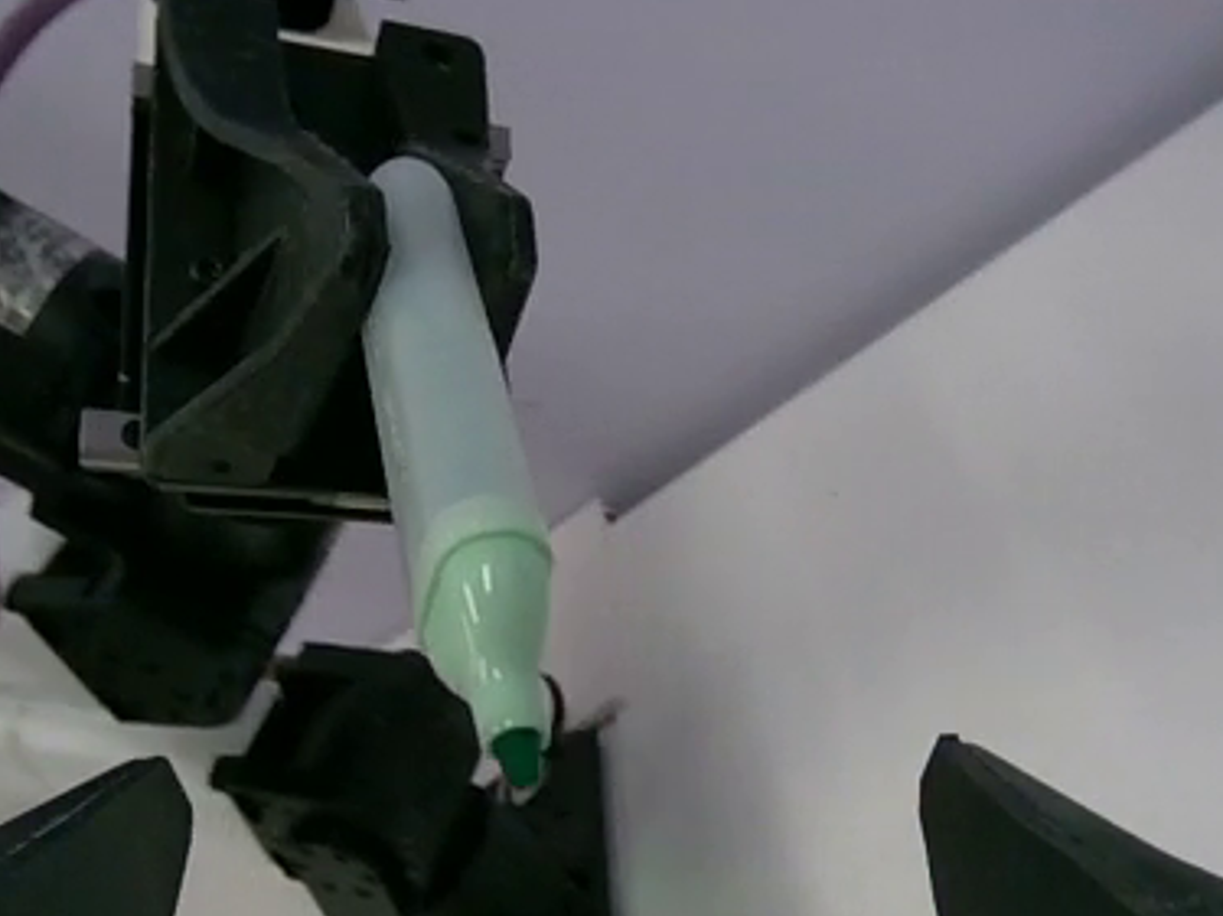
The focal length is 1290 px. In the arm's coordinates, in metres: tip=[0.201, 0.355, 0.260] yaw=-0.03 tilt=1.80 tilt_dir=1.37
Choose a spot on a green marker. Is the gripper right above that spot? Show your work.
Green marker: at (471, 523)
Going straight down, the gripper lands at: (551, 779)
Gap right in the picture ~ 0.006 m (measured parallel to the ground, though from here the point appears left of the landing spot)
Gap up in the picture ~ 0.018 m
Picture right, in the arm's axes = (cos(yaw), sin(yaw)) = (cos(-0.03), sin(-0.03)) = (1.000, -0.030)
Picture up, in the arm's axes = (-sin(yaw), cos(yaw)) = (0.030, 1.000)
Move = gap right * picture right + gap up * picture up = 0.006 * (1.000, -0.030) + 0.018 * (0.030, 1.000) = (0.007, 0.018) m
New position = tip + move = (0.201, 0.355) + (0.007, 0.018) = (0.208, 0.373) m
Length of the move = sqrt(0.007**2 + 0.018**2) = 0.019 m
Lined up (within 0.02 m)? 0.019 < 0.02, so yes
